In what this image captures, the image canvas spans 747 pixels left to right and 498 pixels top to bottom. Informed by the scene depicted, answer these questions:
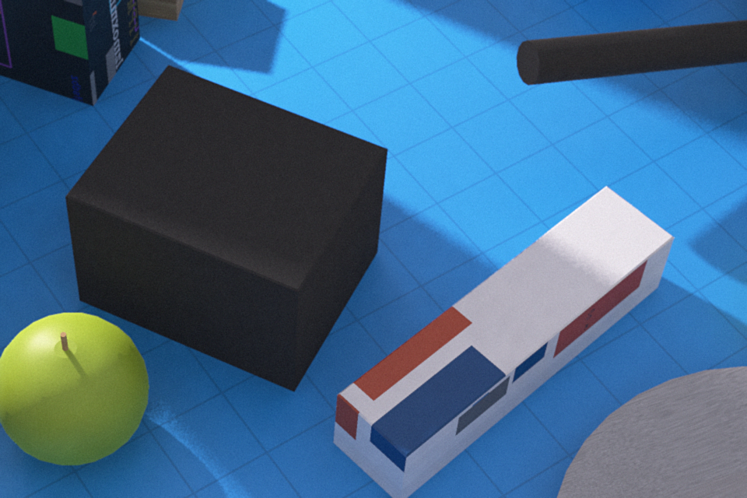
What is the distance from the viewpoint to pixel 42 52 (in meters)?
0.815

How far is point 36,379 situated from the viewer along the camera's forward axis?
661mm

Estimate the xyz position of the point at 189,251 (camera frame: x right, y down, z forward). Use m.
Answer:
(-0.078, 0.001, 0.685)

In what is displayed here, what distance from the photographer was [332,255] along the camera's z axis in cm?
70.3

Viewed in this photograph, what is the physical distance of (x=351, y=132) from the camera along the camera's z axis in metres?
0.834

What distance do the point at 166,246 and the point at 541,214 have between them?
0.687 feet

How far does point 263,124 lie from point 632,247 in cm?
17.9

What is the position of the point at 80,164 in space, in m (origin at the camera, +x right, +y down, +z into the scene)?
(-0.147, -0.042, 0.809)

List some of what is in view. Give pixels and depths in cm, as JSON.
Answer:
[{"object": "box", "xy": [227, 225], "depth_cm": 69.1}]

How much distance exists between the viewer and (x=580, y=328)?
732 mm

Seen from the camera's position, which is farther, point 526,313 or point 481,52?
point 481,52

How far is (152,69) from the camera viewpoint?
85.3 cm

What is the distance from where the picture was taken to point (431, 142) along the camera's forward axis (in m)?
0.833

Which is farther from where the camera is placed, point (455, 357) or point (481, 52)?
point (481, 52)

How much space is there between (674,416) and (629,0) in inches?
11.37

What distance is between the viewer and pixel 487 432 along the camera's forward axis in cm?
72.5

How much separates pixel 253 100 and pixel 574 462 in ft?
0.717

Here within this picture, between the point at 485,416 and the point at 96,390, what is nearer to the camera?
the point at 96,390
